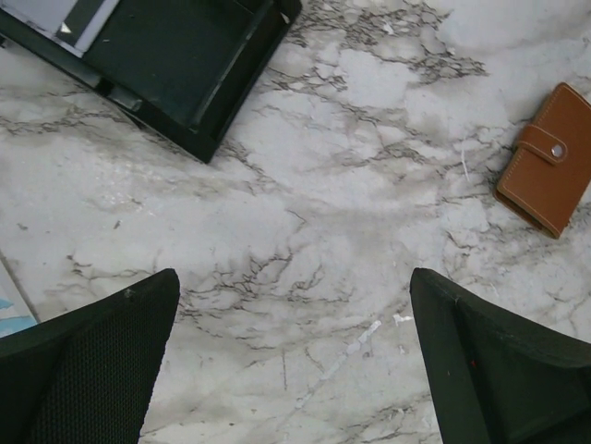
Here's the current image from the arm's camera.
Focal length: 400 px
The distance from the surface at (580, 271) to the surface at (504, 411) is 34.3 cm.
From the lens, the surface at (76, 220) is about 26.6 cm away.
The nearer to the camera, of the surface at (546, 404) and the surface at (580, 271), is the surface at (546, 404).
